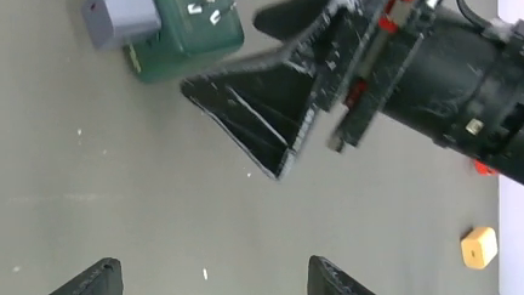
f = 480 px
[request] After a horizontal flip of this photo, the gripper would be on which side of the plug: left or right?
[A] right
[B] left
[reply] B
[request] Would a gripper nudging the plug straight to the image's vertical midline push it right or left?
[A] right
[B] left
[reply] A
